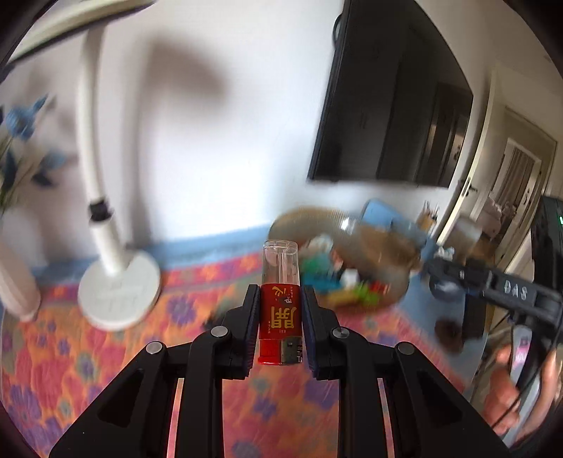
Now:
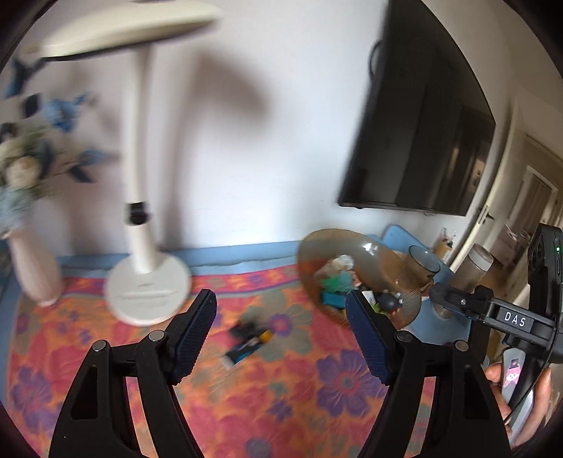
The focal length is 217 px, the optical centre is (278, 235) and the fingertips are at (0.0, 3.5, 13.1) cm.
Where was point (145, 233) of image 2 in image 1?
[109, 233]
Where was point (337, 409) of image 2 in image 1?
[328, 401]
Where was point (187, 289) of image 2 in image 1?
[158, 286]
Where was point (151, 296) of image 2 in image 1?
[122, 297]
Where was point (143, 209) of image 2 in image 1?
[104, 207]
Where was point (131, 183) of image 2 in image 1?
[89, 181]
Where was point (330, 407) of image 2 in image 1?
[320, 400]
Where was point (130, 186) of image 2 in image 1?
[88, 184]
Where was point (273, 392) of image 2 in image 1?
[256, 389]
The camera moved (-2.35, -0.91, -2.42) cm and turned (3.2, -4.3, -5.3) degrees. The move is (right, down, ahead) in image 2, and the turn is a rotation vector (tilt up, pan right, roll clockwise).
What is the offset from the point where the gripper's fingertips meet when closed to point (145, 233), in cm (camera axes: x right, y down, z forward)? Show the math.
Same point in image 1: (109, 233)
Lens distortion: too large to triangulate
Depth: about 28.8 cm
Right of the camera: about -20.5 cm
Down from the camera: about -0.2 cm
From the fingertips = (right, down, depth) - fingertips = (-20.5, -0.2, 28.8) - (0.0, 3.5, 13.1) = (-20.5, -3.7, 15.7) cm
Between the fingers? no
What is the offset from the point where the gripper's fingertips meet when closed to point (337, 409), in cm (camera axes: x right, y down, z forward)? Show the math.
Same point in image 1: (328, 401)
Lens distortion: too large to triangulate
Depth: about 21.8 cm
Right of the camera: about 8.1 cm
Down from the camera: about 23.8 cm
From the fingertips = (right, down, depth) - fingertips = (8.1, 23.8, 21.8) - (0.0, 3.5, 13.1) = (8.1, 20.3, 8.7) cm
Between the fingers? no
